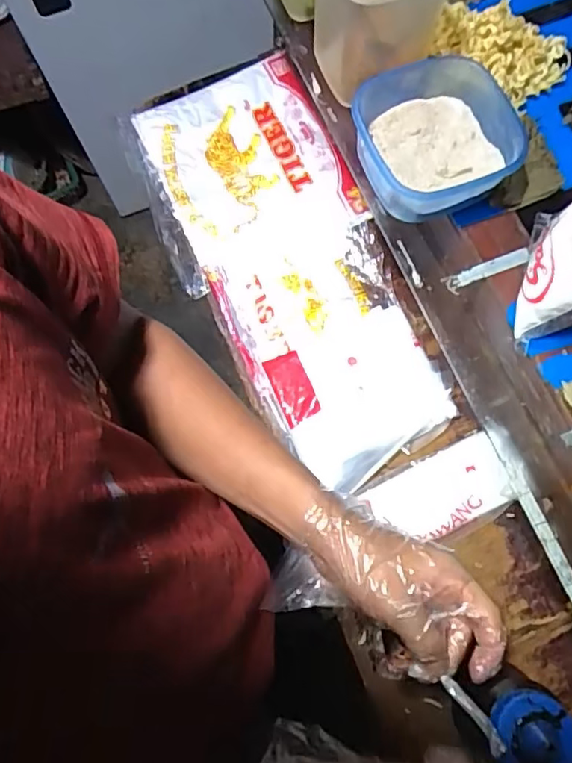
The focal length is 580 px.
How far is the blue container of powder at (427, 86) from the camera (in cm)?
48.7
